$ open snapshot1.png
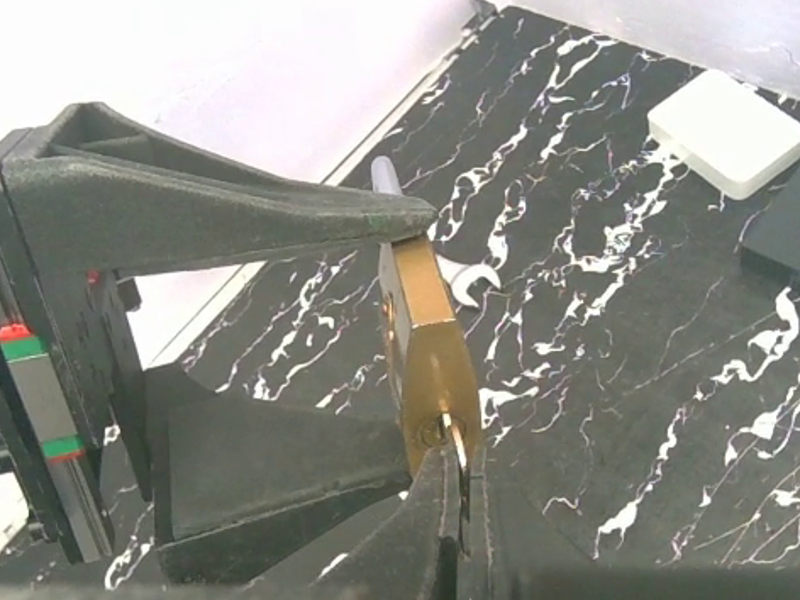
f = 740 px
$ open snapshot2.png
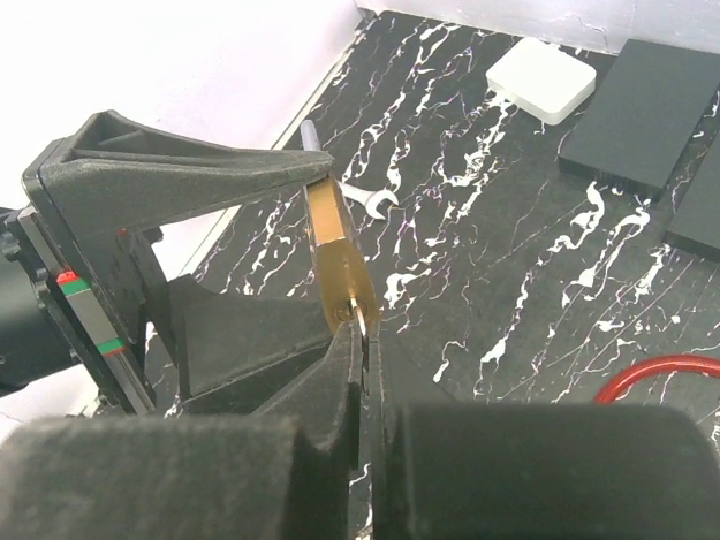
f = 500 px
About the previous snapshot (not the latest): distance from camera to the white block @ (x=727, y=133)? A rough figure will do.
56 cm
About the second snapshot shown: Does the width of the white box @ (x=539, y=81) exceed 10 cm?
no
